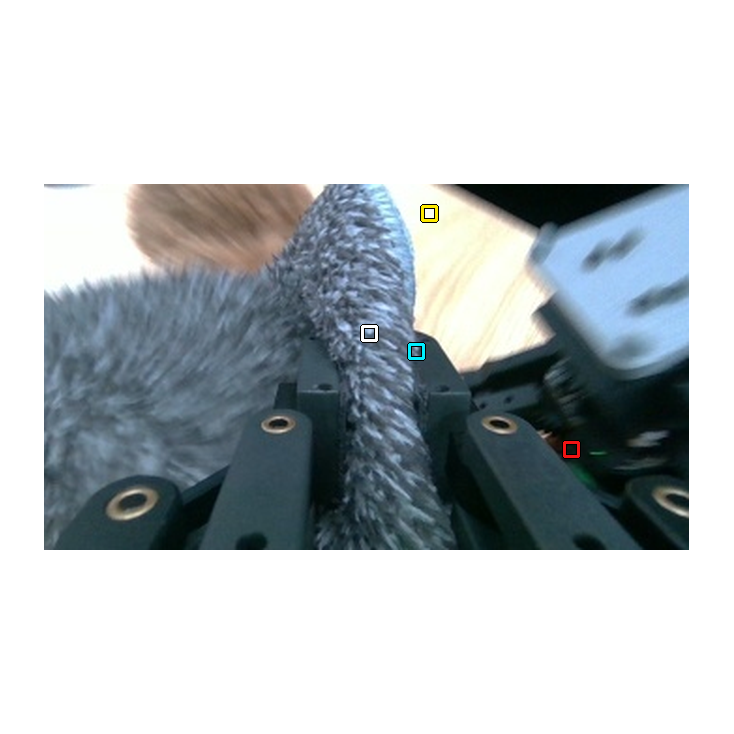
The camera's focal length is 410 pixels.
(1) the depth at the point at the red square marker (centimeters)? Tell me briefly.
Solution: I'd say 14.9 centimetres.
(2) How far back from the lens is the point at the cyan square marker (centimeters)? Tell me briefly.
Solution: Its depth is about 9.5 centimetres.
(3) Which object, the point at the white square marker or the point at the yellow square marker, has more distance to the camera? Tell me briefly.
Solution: The point at the yellow square marker lies farther out.
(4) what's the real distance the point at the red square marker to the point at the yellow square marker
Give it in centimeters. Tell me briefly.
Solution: Just about 27.2 centimetres.
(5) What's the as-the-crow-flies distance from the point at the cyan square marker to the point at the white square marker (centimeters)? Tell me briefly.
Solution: They're about 1.2 centimetres apart.
